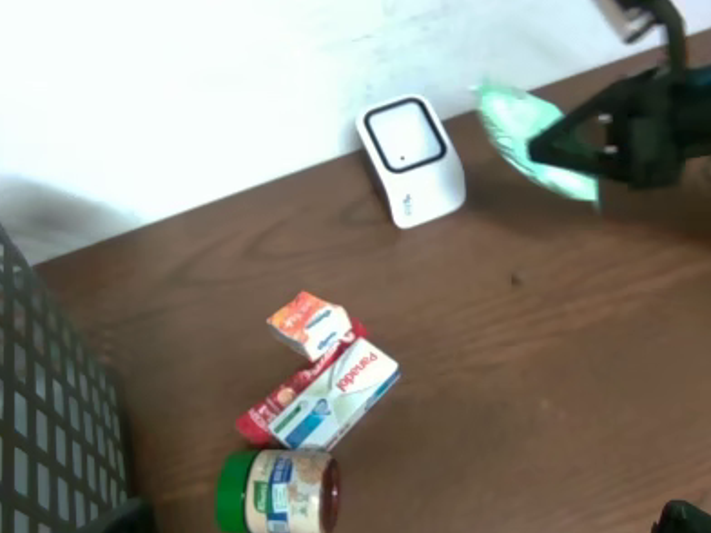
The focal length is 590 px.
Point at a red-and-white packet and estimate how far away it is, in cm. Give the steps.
Location: (253, 423)
Endpoints: (245, 438), (365, 333)
Apparent size = sqrt((365 - 245)^2 + (438 - 333)^2) = 159 px
Actual size: about 14.7 cm
Depth = focal length * actual size / apparent size = 590 * 14.7 / 159 = 54.5 cm
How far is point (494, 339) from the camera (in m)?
0.58
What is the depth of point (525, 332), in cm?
58.2
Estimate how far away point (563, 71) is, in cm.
78.2
